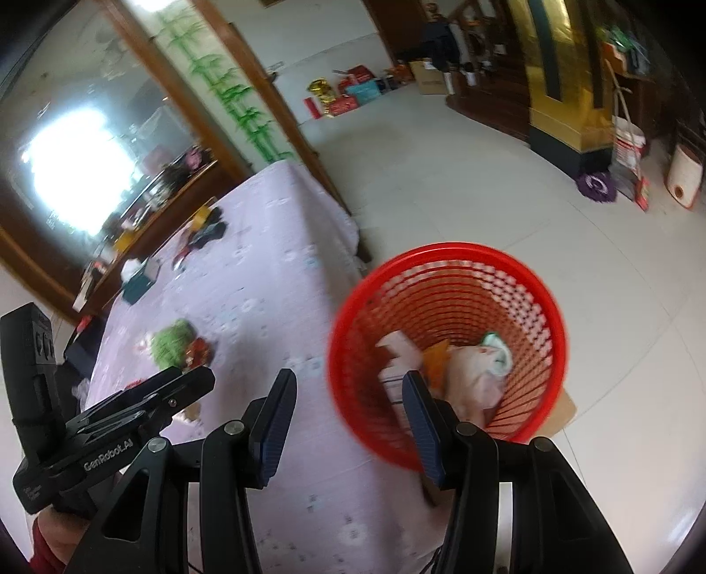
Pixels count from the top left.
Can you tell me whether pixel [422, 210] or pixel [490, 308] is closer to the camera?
Pixel [490, 308]

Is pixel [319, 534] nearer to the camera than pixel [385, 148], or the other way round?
Pixel [319, 534]

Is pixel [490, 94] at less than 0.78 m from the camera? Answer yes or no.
No

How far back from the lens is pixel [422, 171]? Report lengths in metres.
1.66 m

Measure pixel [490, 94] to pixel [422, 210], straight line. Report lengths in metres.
1.67 m

